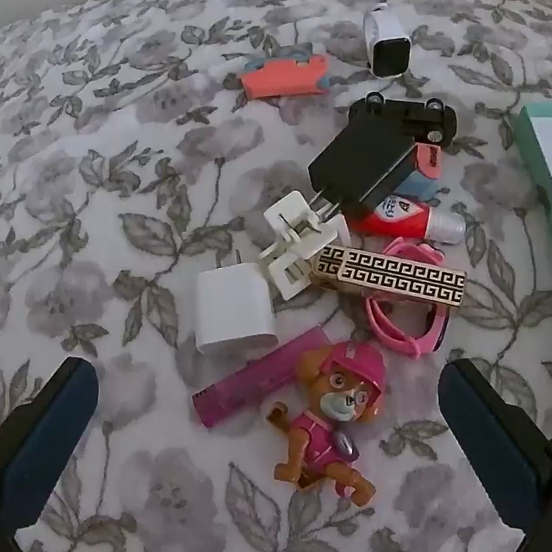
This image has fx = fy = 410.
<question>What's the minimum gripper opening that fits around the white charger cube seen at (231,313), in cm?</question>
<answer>around 4.0 cm</answer>
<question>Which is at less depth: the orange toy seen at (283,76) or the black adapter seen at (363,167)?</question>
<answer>the black adapter</answer>
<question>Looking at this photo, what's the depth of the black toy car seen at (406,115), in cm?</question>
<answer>around 24.7 cm</answer>
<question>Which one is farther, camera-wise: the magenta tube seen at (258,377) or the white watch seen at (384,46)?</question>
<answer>the white watch</answer>
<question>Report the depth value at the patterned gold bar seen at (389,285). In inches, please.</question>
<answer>around 7.5 in</answer>
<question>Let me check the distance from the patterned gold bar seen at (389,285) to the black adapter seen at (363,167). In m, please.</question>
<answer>around 0.063 m</answer>
